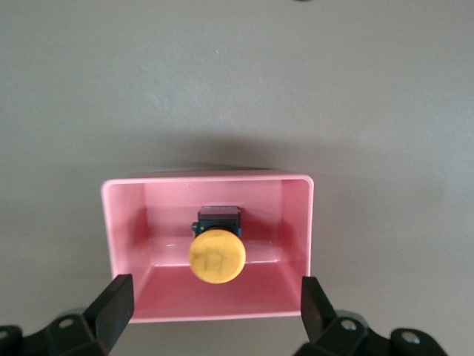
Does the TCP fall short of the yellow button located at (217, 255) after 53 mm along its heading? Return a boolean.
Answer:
false
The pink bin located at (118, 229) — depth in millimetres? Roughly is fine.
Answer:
205 mm
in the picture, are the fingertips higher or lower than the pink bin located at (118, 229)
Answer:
lower
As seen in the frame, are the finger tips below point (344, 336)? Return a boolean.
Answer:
false
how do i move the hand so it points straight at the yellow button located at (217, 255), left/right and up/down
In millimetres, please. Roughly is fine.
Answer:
left 3 mm / up 5 mm
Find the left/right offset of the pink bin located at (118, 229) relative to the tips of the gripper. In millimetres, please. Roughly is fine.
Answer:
left 75 mm
